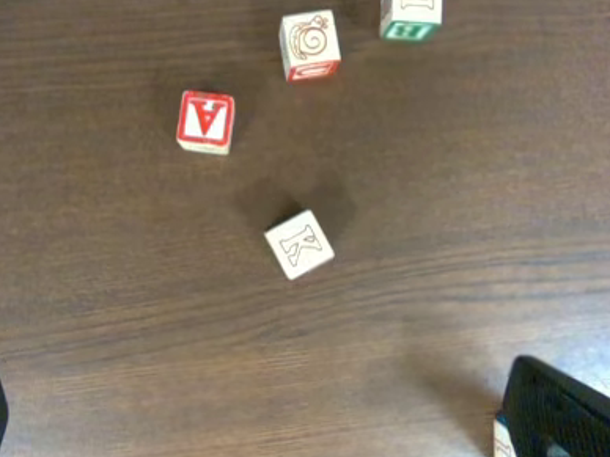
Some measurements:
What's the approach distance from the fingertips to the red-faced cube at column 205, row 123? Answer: 0.215m
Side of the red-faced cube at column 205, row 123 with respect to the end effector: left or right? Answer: left
